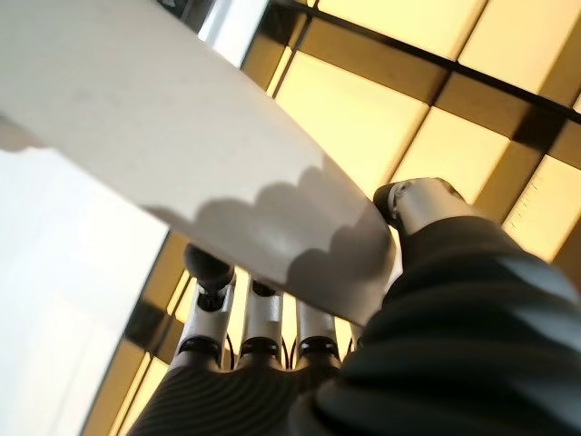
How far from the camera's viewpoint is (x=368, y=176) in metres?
0.414

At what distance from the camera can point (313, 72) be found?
40.9cm

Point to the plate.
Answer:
(173, 145)

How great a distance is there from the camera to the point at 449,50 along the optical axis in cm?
37.6

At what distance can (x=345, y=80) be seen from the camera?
15.92 inches

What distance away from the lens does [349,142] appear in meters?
0.412

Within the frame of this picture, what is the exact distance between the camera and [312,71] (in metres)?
0.410
